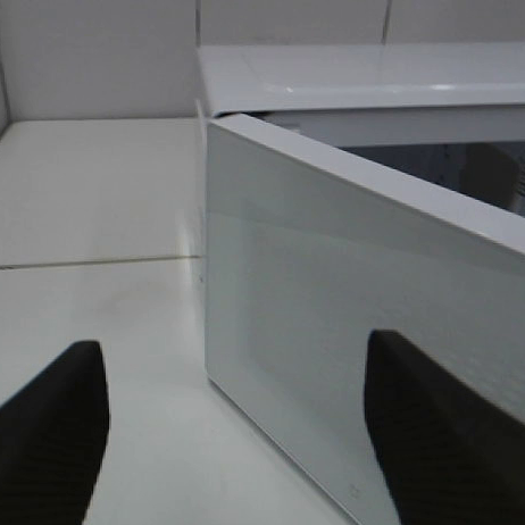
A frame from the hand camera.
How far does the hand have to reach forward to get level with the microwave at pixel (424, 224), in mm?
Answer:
~139 mm.
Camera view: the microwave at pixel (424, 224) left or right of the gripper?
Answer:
Right.
